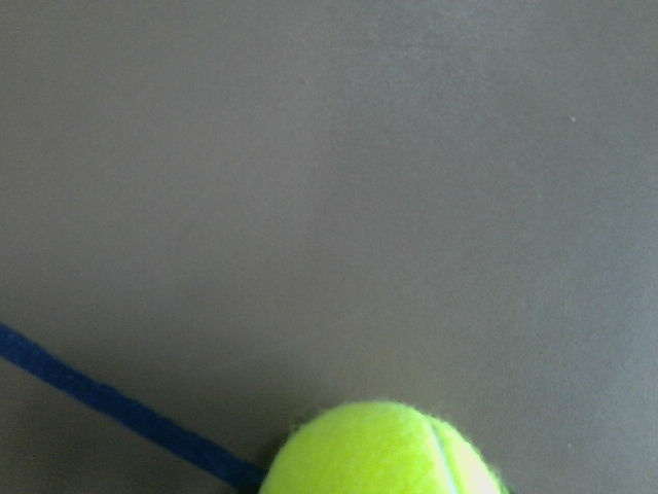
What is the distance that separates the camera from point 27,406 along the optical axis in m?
0.16

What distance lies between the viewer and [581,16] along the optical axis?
0.16m

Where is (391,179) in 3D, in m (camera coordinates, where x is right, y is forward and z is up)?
(0.020, 0.157, 0.022)

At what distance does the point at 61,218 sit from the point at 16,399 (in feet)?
0.20

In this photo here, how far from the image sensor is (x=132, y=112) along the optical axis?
0.15 m

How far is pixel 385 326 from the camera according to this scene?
0.16 meters

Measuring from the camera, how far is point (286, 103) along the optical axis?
6.04 inches

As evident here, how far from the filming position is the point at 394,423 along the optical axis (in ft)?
0.40

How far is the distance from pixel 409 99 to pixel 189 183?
3.01 inches

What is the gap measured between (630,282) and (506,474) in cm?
7.9

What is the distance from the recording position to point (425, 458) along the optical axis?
11.2 centimetres

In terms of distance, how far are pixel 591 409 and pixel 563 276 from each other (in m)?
0.05

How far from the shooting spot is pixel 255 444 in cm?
16.1

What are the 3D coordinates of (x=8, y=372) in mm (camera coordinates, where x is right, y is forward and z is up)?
(-105, 155, -41)

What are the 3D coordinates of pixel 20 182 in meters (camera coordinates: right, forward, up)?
(-0.099, 0.151, 0.020)

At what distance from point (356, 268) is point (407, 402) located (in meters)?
0.05

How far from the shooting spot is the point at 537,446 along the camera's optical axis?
166mm

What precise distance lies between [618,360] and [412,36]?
0.13 meters
